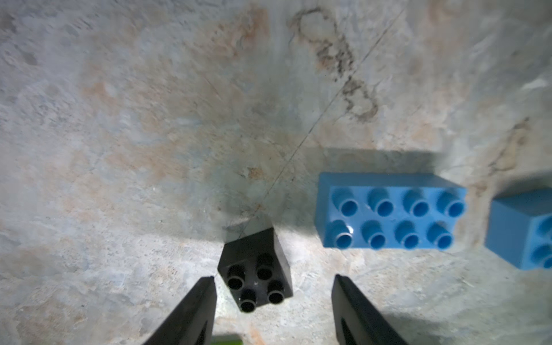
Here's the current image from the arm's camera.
fingertip move to the small black square brick near [255, 269] - left by 0.9 centimetres, up by 0.4 centimetres and forward by 0.6 centimetres
